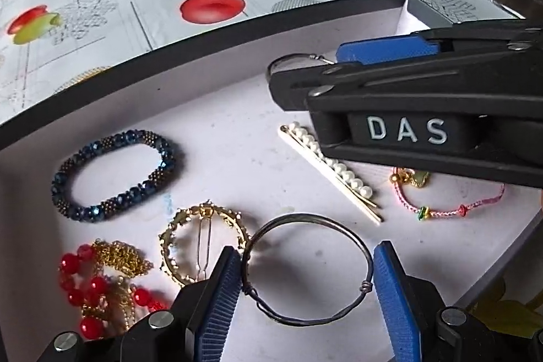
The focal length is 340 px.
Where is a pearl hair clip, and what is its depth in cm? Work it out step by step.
Pixel: (292, 133)
Endpoints: (283, 125), (377, 209)
Span in pixels = √((377 − 283)² + (209 − 125)²) = 126 px
Real span ≈ 6.5 cm
Depth = focal length × real span ÷ span in pixels = 340 × 6.5 ÷ 126 = 17.5 cm
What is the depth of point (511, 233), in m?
0.158
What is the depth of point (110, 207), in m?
0.137
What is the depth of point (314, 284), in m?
0.135
